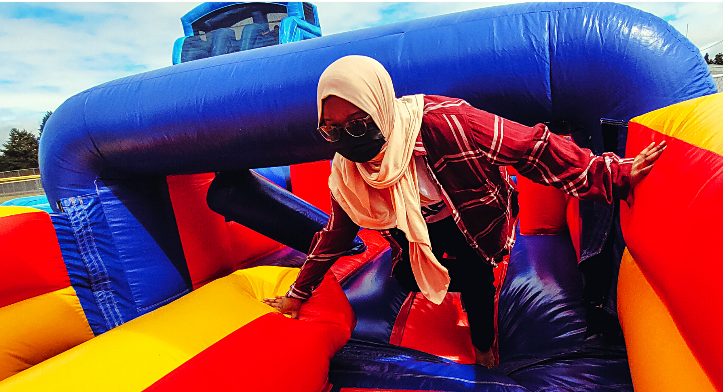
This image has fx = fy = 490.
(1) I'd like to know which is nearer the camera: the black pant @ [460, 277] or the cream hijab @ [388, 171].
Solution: cream hijab
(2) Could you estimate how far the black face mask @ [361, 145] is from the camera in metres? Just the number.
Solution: 1.15
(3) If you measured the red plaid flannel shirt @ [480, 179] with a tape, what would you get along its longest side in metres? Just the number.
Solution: 0.79
